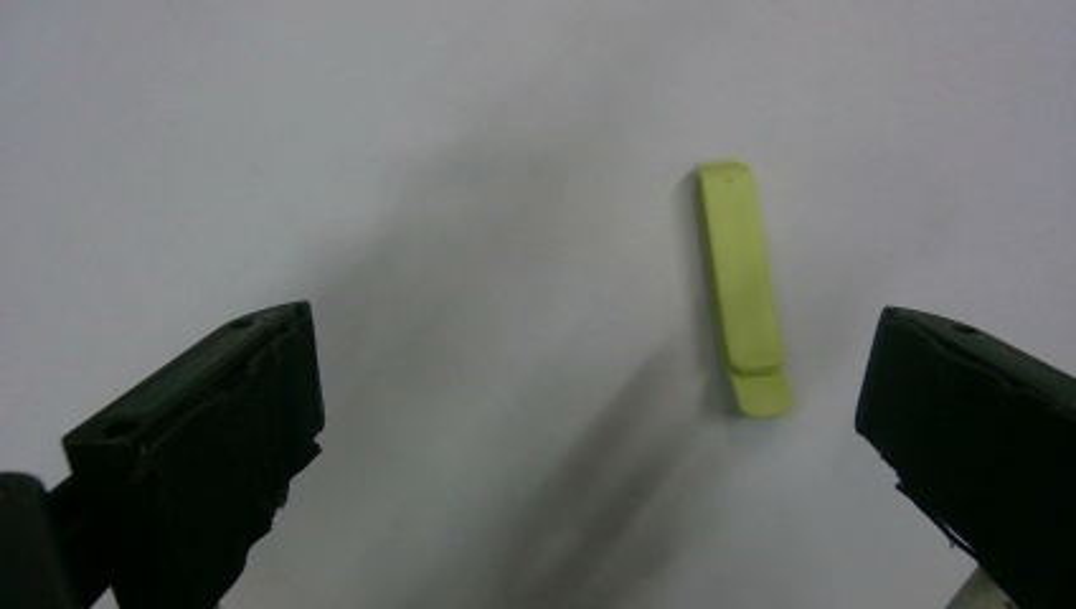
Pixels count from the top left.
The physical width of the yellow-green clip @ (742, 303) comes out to 0.6 inches.
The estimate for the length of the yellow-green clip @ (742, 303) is 2.6 inches.
